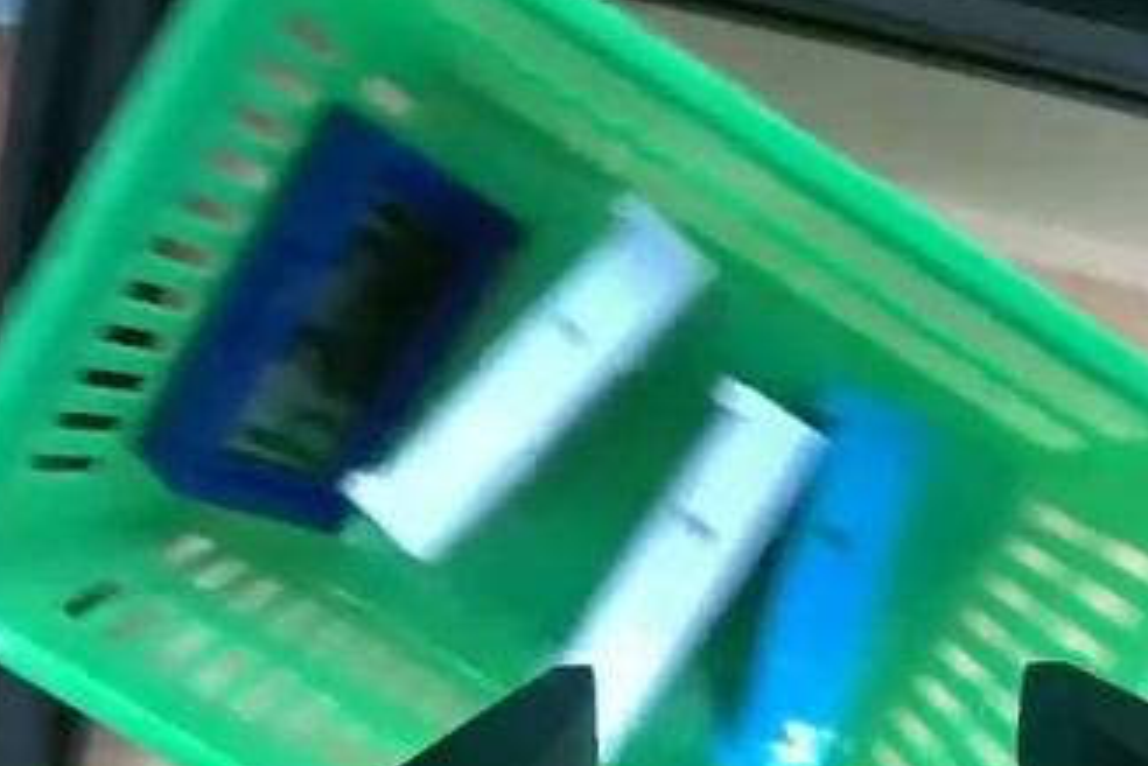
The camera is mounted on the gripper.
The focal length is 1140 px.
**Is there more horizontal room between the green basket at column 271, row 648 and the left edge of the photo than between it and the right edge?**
no

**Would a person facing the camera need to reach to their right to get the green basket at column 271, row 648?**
yes

